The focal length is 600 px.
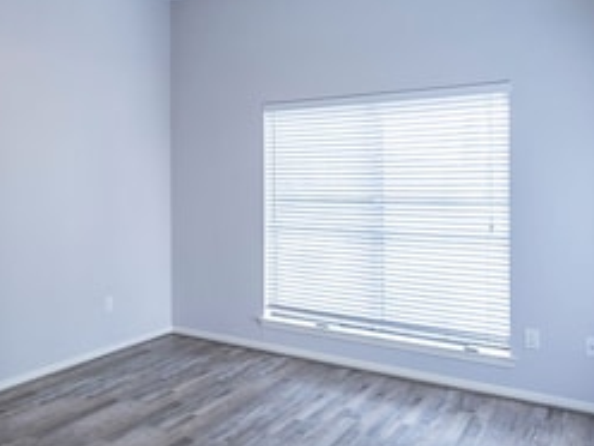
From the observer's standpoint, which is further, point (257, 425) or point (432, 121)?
point (432, 121)

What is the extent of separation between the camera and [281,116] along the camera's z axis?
4.92 m

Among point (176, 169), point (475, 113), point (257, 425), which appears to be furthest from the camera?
point (176, 169)

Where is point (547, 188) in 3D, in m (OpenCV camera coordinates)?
(1.48, -0.24, 4.12)

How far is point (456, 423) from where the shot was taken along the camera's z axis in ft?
12.6

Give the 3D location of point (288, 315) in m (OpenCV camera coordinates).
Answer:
(-0.13, 0.73, 5.01)

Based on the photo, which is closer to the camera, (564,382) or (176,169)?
(564,382)

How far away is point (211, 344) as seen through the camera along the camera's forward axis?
5.16 meters

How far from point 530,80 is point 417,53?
2.37ft

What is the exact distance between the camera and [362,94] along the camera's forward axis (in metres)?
4.57

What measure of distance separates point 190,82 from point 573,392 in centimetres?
358

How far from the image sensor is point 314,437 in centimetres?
346

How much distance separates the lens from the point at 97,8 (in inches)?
172

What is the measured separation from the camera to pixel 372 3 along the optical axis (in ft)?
14.7

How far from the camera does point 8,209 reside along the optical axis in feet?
12.1

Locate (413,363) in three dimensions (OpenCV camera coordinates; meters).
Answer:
(0.74, 0.97, 4.56)

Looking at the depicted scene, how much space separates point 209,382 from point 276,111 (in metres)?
2.19

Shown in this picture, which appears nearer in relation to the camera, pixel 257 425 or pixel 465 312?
pixel 257 425

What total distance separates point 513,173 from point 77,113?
119 inches

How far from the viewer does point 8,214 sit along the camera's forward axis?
3702 millimetres

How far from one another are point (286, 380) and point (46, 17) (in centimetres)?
309

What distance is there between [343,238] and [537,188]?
52.9 inches

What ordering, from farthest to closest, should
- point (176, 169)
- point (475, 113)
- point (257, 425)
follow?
point (176, 169)
point (475, 113)
point (257, 425)
